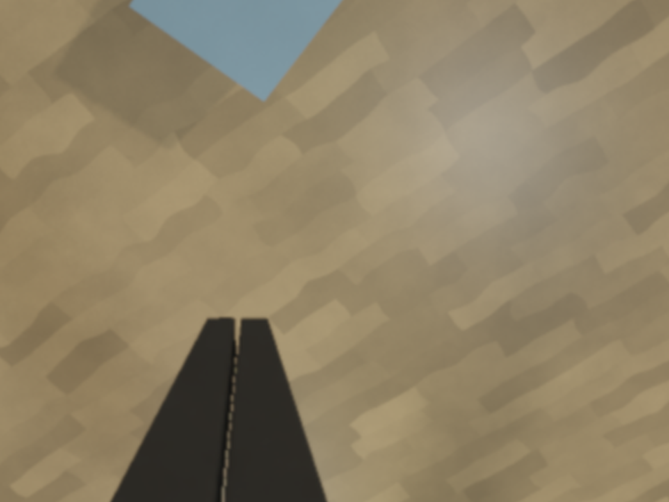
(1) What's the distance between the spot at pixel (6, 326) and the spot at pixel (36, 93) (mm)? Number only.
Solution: 114
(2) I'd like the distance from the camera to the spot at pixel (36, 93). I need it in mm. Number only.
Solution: 304
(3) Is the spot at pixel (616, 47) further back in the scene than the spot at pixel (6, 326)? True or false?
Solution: false
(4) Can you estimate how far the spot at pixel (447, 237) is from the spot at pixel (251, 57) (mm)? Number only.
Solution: 133
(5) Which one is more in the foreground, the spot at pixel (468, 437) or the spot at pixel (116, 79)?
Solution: spot at pixel (116, 79)
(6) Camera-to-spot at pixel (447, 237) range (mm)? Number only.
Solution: 347
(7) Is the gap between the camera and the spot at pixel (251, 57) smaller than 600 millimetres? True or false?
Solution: true
